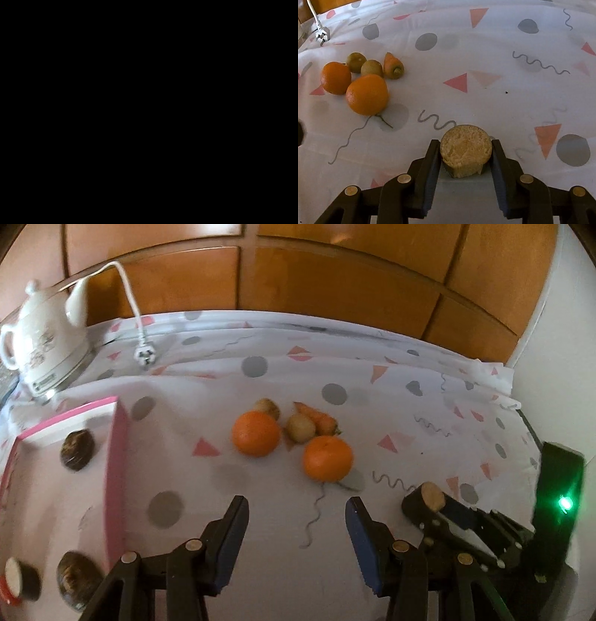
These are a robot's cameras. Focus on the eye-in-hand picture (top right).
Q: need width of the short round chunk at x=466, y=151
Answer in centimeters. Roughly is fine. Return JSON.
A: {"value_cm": 3}
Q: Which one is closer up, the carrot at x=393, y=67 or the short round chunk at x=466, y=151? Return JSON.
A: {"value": "short round chunk"}
